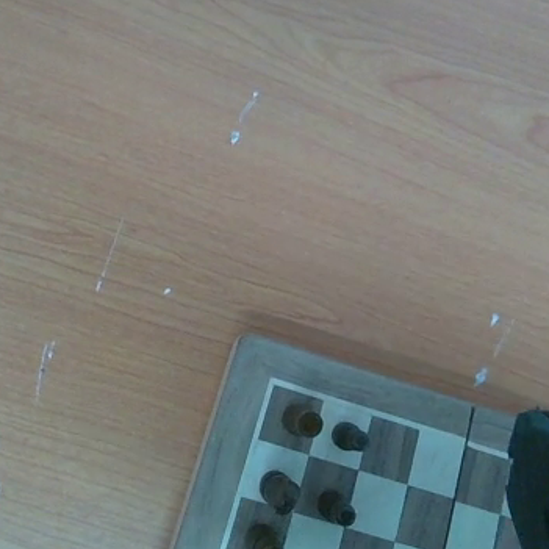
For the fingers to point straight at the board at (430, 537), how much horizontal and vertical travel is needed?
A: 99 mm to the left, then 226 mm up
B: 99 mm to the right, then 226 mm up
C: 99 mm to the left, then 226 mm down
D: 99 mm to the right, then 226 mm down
D
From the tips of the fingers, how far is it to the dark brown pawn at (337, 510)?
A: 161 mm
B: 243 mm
B
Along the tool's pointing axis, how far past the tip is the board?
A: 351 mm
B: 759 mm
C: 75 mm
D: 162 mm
D
